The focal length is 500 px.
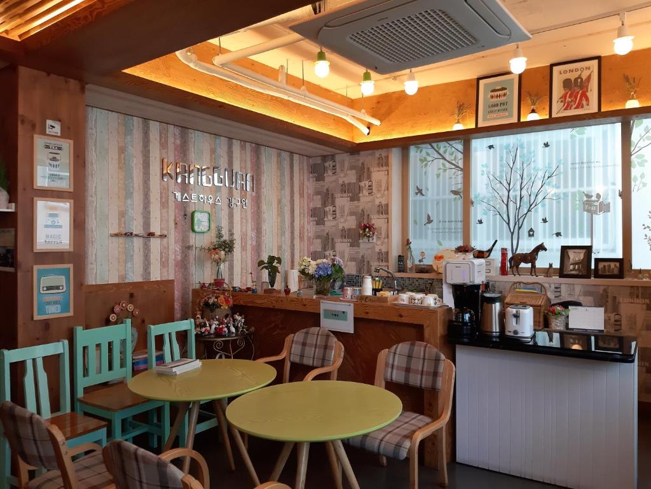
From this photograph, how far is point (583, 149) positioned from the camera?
538 centimetres

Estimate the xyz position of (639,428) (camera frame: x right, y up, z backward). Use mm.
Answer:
(2800, -1633, -4461)

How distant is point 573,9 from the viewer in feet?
13.2

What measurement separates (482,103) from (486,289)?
2065mm

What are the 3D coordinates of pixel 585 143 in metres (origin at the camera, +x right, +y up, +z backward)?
(2.78, 1.08, -5.37)

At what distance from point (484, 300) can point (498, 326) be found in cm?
21

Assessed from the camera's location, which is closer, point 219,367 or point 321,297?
point 219,367

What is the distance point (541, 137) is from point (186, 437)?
15.7 ft

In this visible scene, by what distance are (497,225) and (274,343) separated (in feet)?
9.85

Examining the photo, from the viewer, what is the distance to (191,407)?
3125 millimetres

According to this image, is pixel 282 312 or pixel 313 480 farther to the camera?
pixel 282 312

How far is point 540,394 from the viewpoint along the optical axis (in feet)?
10.9

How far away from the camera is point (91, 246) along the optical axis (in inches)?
167

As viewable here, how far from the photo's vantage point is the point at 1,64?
3328 mm

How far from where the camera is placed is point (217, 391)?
9.21ft

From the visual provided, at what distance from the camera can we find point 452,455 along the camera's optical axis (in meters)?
3.67

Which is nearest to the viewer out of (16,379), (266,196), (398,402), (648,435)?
(398,402)

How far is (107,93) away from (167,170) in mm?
1047

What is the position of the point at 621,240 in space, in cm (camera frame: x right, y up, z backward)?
(304, 4, -515)

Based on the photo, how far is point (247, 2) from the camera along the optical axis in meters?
2.45

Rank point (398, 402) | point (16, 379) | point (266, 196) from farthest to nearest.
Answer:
point (266, 196)
point (16, 379)
point (398, 402)

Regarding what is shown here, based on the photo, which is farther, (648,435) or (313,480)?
(648,435)

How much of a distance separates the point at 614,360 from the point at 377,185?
388 cm
